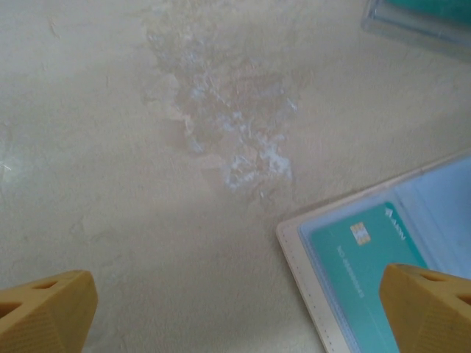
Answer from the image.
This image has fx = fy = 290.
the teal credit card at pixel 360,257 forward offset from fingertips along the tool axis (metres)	0.049
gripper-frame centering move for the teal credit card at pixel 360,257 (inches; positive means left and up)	[-2.7, -1.4]
